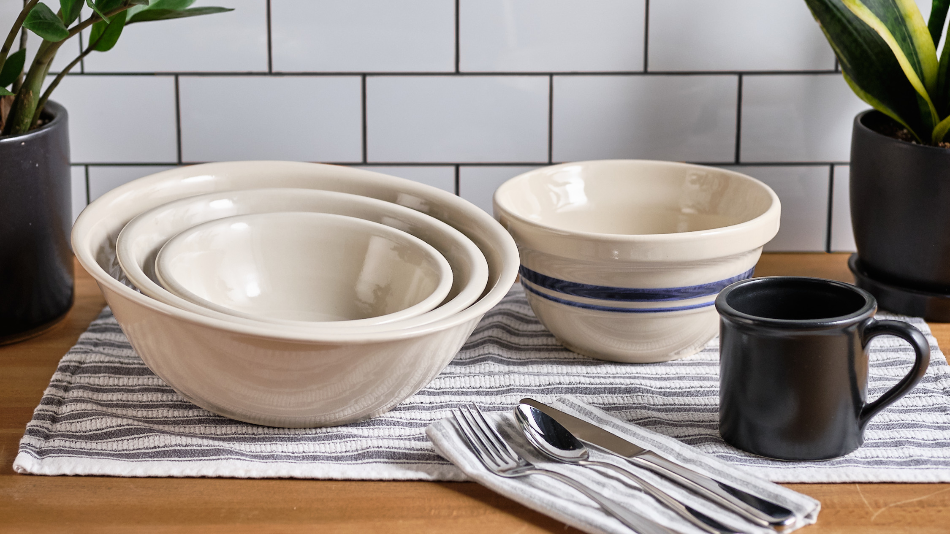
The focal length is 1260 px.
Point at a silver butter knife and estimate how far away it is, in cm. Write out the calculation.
Location: (674, 472)
Opposite edges: (522, 400), (791, 525)
Span in the image = sqrt((791 - 522)^2 + (525 - 400)^2) = 297 px
Physical span ≈ 17.1 cm
Distance = focal length * physical span / span in the image = 1260 * 17.1 / 297 = 72.5 cm
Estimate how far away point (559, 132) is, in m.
1.091
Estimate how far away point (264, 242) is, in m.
0.897
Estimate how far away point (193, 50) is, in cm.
105.9
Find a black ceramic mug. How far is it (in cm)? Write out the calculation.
Location: (801, 366)
Opposite edges: (719, 426), (875, 309)
Span in the image = sqrt((875 - 719)^2 + (426 - 309)^2) = 195 px
Physical span ≈ 11.7 cm
Distance = focal length * physical span / span in the image = 1260 * 11.7 / 195 = 75.6 cm
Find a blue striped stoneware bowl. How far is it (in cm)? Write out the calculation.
Location: (633, 251)
Opposite edges: (522, 256), (776, 231)
Span in the image = sqrt((776 - 522)^2 + (256 - 231)^2) = 255 px
Physical span ≈ 17.9 cm
Distance = focal length * physical span / span in the image = 1260 * 17.9 / 255 = 88.4 cm
